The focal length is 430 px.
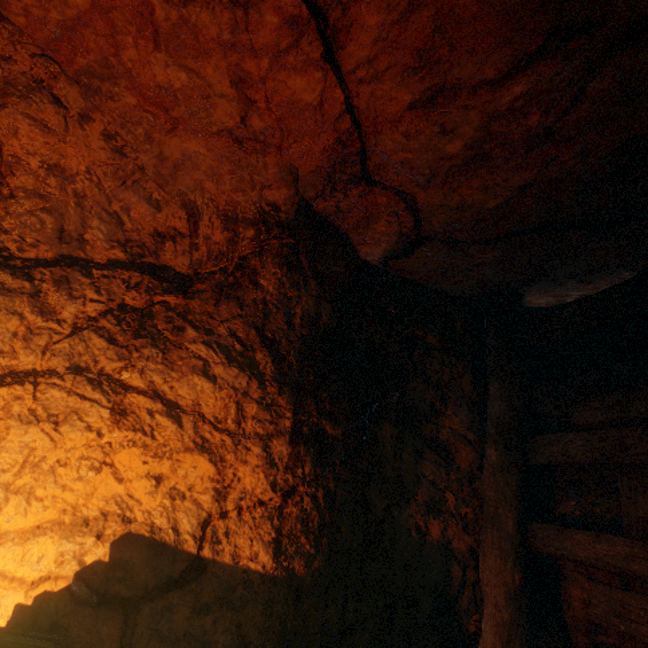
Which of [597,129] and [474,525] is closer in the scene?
[597,129]

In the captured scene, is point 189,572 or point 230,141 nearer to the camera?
point 230,141

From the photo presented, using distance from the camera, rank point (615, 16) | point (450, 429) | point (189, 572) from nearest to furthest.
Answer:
point (615, 16) → point (189, 572) → point (450, 429)

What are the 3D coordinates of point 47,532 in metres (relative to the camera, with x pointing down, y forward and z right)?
(1.65, 3.22, -2.20)

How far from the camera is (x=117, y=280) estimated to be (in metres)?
3.65

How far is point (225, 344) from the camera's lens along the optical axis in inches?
143

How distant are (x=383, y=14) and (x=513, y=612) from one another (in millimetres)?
4243

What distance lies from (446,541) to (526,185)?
3.08 m

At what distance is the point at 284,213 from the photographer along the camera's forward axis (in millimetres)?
3578

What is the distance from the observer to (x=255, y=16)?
6.73 ft

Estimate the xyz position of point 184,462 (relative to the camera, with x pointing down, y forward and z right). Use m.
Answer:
(1.14, 3.43, -1.16)

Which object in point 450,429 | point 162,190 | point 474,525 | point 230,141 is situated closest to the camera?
point 230,141

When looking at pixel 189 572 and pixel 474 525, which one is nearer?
pixel 189 572

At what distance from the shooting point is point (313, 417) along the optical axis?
3776mm

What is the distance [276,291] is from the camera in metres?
3.70

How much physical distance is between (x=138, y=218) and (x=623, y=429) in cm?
410

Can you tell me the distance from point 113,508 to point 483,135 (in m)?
3.76

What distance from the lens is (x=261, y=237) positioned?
3.65 metres

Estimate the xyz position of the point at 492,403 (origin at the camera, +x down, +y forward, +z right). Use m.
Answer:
(0.76, 4.27, 1.58)

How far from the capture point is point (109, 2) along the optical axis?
217cm

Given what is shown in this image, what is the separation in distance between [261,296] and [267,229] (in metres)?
0.57

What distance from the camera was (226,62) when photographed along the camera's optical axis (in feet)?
7.62

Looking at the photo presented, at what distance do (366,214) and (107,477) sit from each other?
302cm
